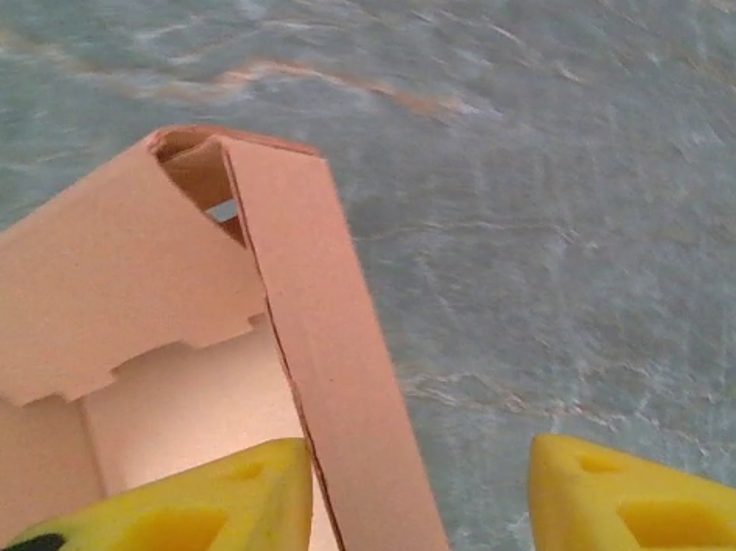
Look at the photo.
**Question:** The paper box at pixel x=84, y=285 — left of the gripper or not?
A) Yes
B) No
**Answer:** A

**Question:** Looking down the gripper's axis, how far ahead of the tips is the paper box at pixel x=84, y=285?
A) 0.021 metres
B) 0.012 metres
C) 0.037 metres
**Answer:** C

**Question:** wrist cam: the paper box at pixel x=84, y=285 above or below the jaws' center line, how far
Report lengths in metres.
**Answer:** 0.009 metres up

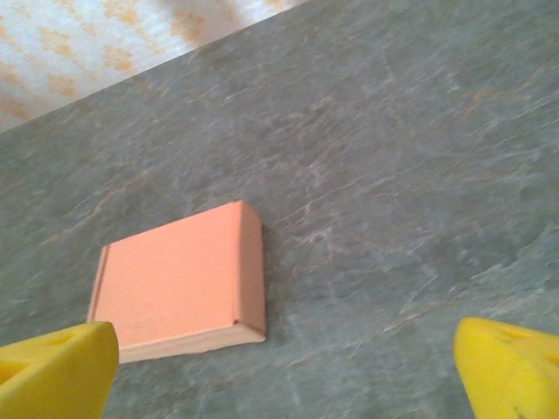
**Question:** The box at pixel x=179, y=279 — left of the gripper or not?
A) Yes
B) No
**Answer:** A

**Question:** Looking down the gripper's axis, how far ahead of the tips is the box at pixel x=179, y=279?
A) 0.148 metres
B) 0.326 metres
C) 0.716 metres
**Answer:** A

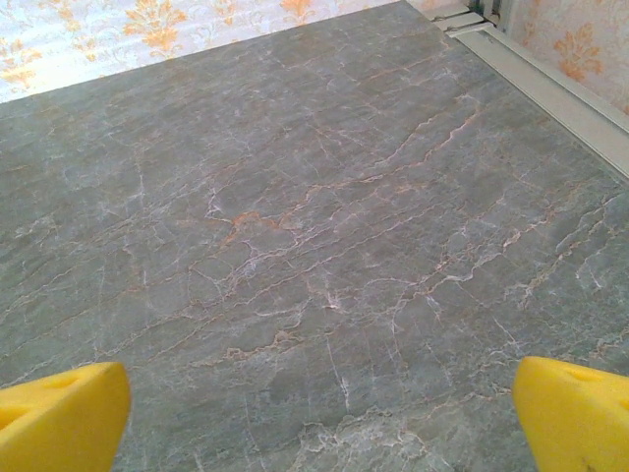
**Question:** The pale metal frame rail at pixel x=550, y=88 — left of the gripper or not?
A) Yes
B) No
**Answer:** B

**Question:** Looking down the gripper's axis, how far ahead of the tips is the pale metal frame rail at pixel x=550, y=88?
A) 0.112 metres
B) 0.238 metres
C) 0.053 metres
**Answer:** B

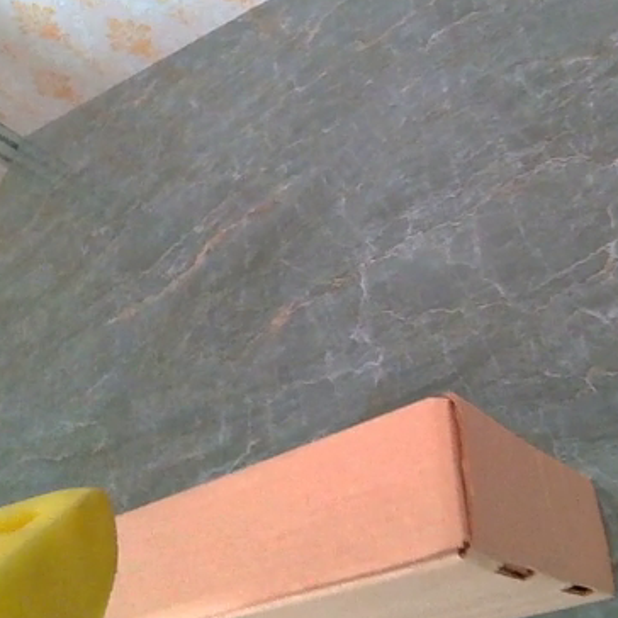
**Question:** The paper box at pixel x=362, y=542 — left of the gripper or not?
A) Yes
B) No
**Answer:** A

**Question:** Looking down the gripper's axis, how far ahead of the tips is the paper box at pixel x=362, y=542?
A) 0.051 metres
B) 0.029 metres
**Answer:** A

